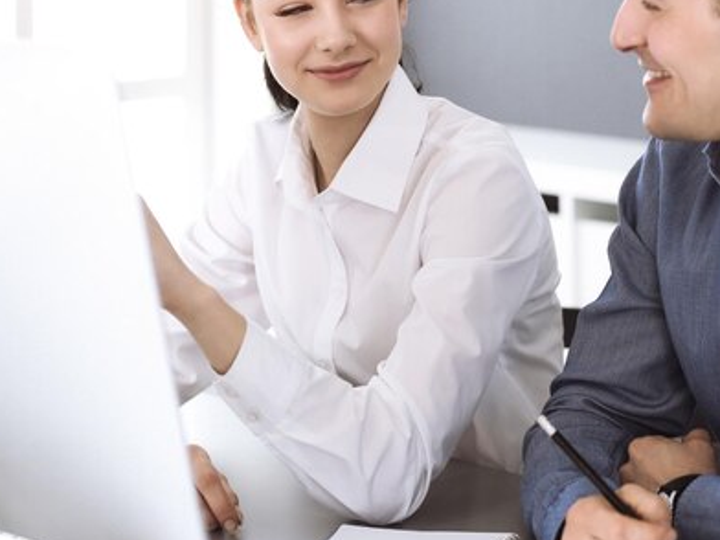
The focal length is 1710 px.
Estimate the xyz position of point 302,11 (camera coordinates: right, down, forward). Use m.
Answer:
(-0.07, -0.33, 2.21)

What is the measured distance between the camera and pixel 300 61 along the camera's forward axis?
2201 mm

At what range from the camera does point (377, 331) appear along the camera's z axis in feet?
7.33

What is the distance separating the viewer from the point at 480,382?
2049 millimetres

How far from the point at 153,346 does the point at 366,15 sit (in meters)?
1.07

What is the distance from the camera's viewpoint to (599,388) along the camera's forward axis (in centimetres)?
202

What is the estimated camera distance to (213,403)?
2249 millimetres

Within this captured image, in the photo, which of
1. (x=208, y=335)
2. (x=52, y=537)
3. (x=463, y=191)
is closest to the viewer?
(x=52, y=537)

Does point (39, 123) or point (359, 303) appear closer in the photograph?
point (39, 123)

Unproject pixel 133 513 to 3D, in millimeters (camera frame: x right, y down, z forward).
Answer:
(-171, 184, 1302)

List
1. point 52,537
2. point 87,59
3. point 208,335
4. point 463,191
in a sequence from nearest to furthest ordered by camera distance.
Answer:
point 87,59 < point 52,537 < point 208,335 < point 463,191

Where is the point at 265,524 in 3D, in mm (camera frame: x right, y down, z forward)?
(-101, 272, 1839)

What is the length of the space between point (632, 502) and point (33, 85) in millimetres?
803

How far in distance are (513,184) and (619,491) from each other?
0.54 meters

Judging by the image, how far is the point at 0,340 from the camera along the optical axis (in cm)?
131

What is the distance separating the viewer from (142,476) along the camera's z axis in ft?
4.17

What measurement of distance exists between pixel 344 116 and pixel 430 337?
42 centimetres

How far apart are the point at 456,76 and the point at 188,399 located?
2386 mm

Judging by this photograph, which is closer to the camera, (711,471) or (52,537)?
(52,537)

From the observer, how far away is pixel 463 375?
2018 millimetres

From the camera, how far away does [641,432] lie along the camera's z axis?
6.67 feet

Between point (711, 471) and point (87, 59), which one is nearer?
point (87, 59)

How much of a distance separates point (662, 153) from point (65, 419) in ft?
3.24
